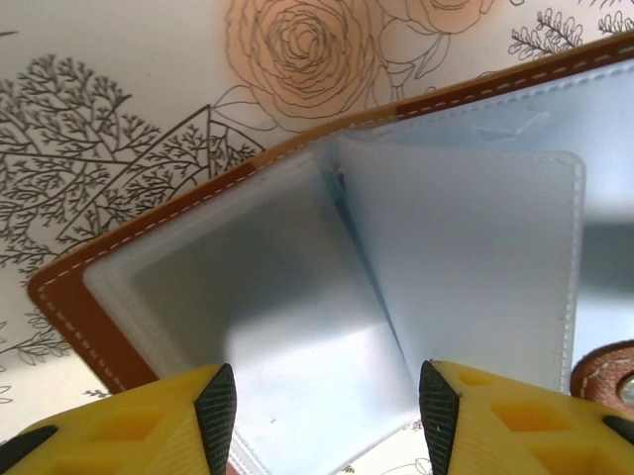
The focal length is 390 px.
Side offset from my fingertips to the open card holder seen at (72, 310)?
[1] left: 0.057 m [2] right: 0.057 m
1

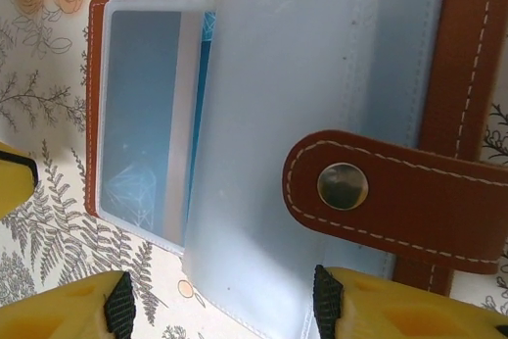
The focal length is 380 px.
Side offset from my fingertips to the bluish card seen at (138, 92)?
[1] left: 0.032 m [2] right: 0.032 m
1

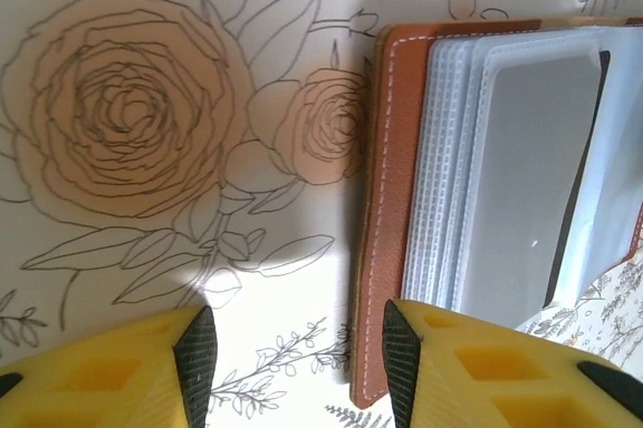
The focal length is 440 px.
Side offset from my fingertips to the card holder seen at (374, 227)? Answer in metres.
Right: 0.018 m

